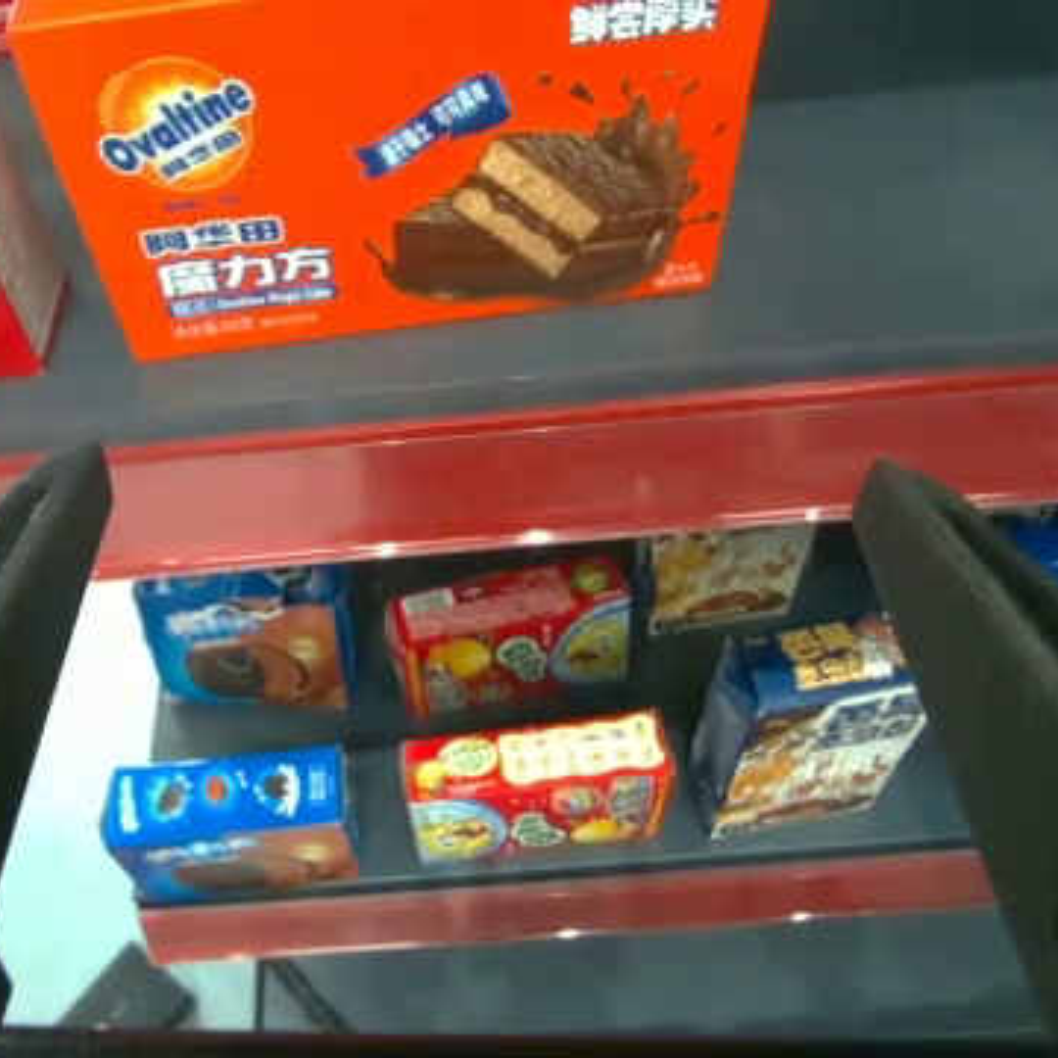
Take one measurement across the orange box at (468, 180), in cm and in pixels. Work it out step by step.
Physical size: about 14.7 cm
Endpoints: (63, 180), (730, 180)
Size in pixels = 730 - 63 = 667 px
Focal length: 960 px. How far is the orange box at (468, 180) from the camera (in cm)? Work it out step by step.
Distance = focal length * physical size / size in pixels = 960 * 14.7 / 667 = 21.2 cm
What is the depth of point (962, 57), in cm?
25.8
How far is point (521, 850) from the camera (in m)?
0.50
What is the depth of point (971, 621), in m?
0.10
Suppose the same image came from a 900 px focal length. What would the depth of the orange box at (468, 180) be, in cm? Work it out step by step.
Distance = focal length * physical size / size in pixels = 900 * 14.7 / 667 = 19.8 cm
